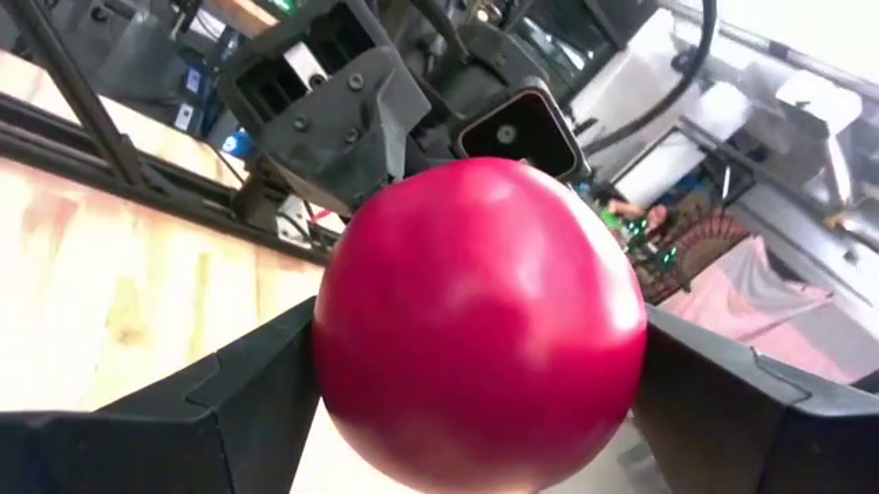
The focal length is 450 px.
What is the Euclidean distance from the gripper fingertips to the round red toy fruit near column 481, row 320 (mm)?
Roughly 39 mm.
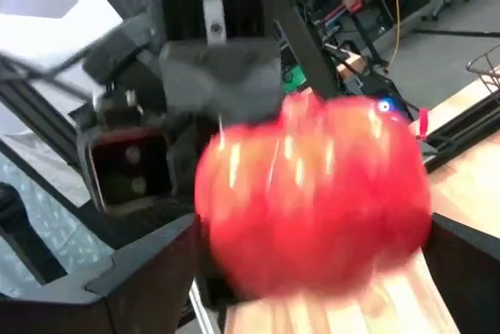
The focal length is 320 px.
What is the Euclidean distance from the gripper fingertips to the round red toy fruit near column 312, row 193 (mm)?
Roughly 24 mm.
